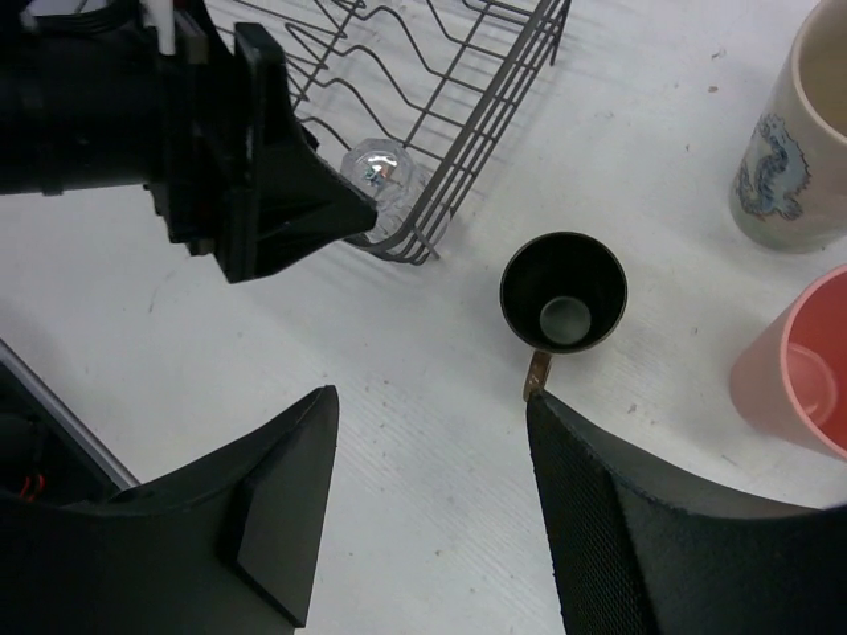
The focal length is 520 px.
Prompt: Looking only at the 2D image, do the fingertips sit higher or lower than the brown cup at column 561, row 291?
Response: Lower.

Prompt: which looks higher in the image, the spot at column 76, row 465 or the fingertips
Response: The fingertips.

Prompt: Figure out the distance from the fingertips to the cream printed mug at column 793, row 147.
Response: 21.0 centimetres.

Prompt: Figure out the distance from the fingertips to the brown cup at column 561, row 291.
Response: 22.2 centimetres.

